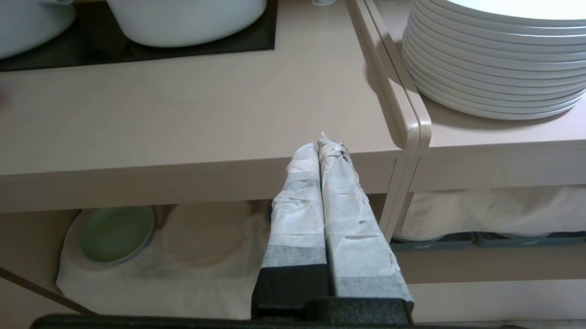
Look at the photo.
(1) please estimate depth for the spot at pixel (549, 70)
Solution: That's 291 millimetres.
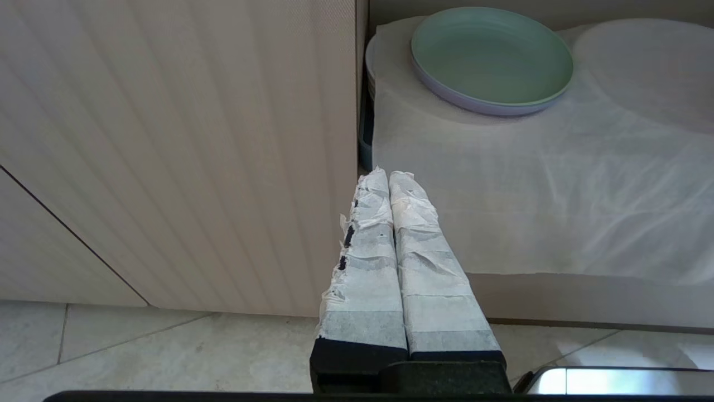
(2) please estimate depth for the spot at pixel (514, 262)
Solution: That's 475 millimetres.
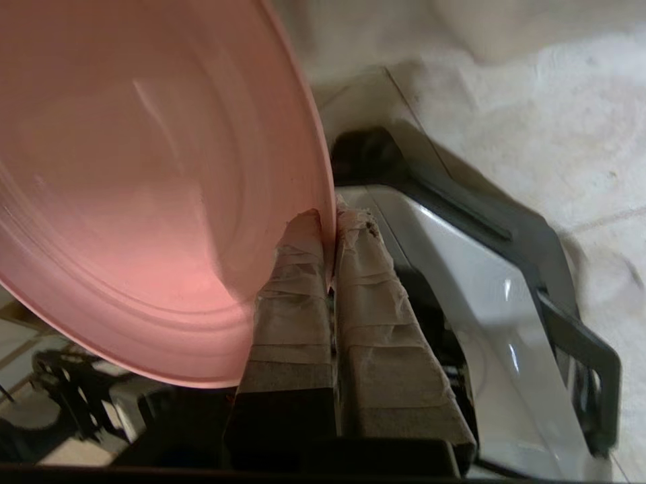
(3) please estimate depth for the spot at pixel (151, 256)
Solution: That's 197 millimetres.
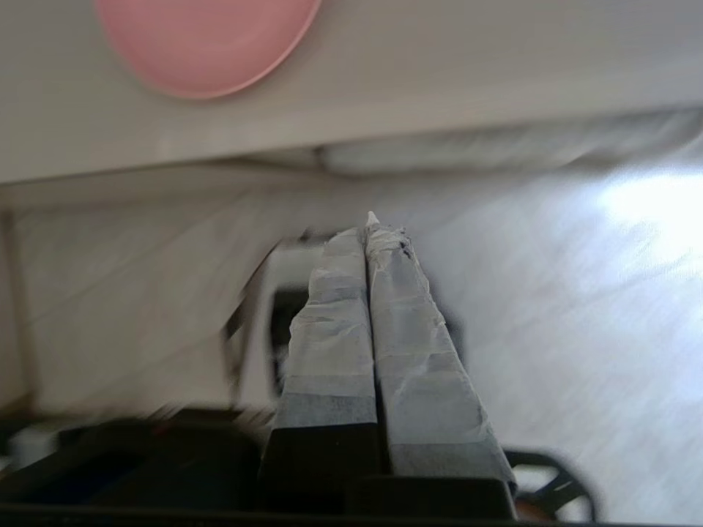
(4) please estimate depth for the spot at pixel (690, 281)
Solution: That's 1100 millimetres.
